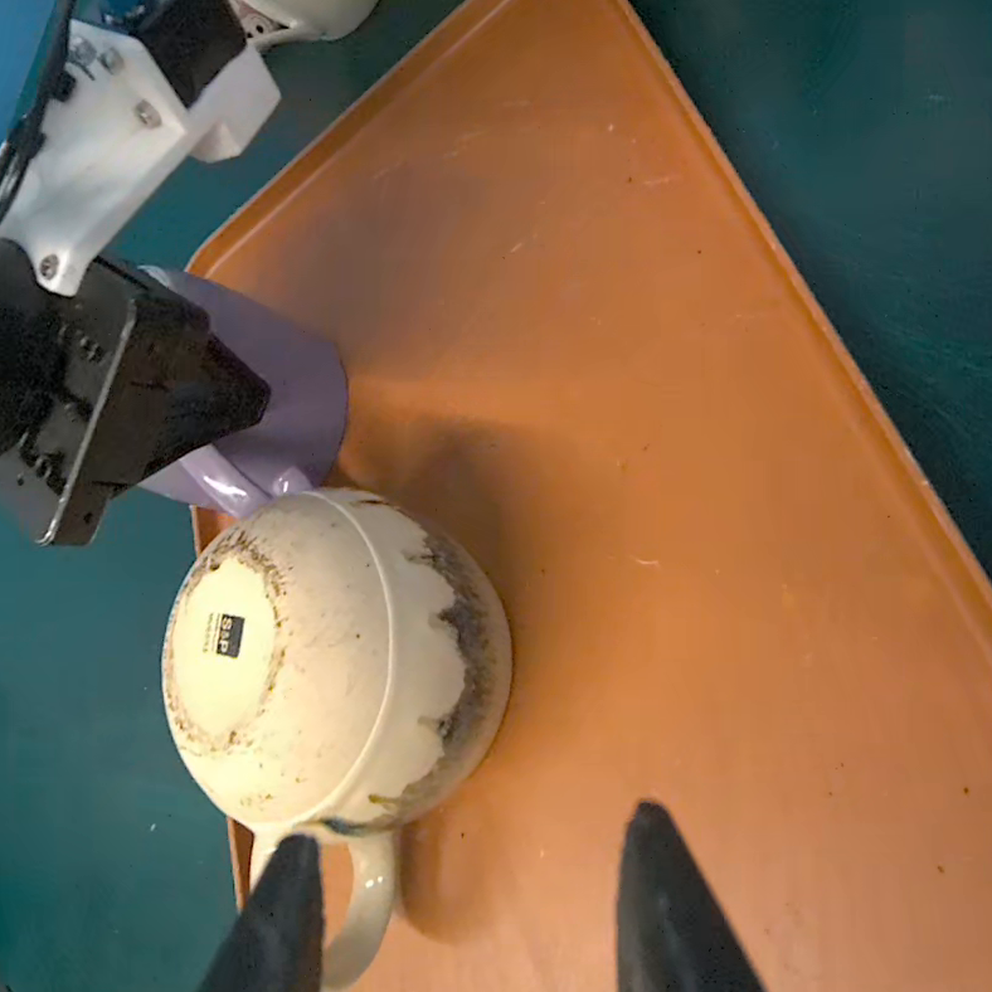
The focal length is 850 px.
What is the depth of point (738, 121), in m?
0.298
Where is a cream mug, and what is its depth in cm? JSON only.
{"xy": [339, 631], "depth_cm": 23.1}
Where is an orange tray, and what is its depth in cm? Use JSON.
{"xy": [616, 405], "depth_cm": 29.0}
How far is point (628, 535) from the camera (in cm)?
27.4
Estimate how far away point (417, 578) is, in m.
0.247
